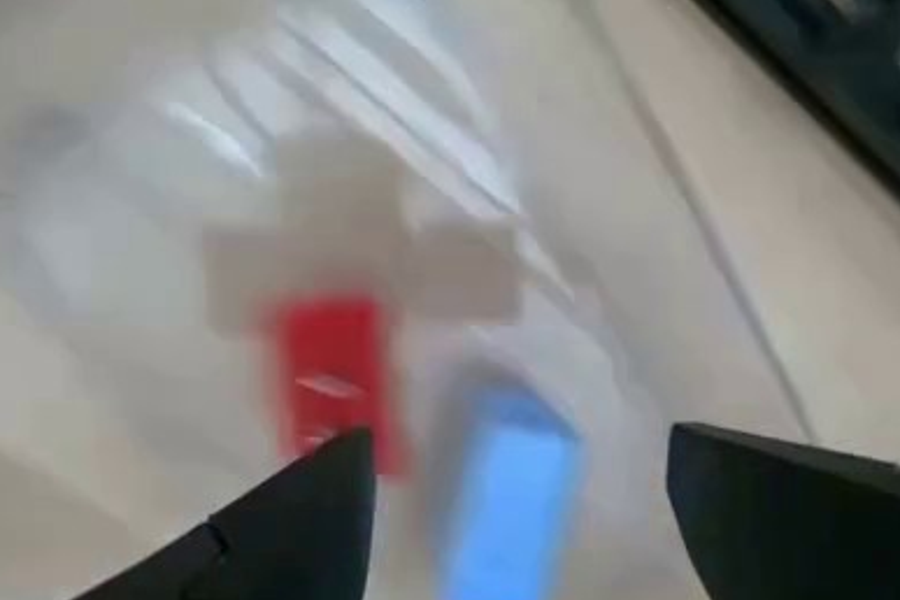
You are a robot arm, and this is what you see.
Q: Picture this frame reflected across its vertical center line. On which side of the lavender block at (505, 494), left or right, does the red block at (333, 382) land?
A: Right
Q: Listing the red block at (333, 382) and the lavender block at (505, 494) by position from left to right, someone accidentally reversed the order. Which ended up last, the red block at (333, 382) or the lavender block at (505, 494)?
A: The red block
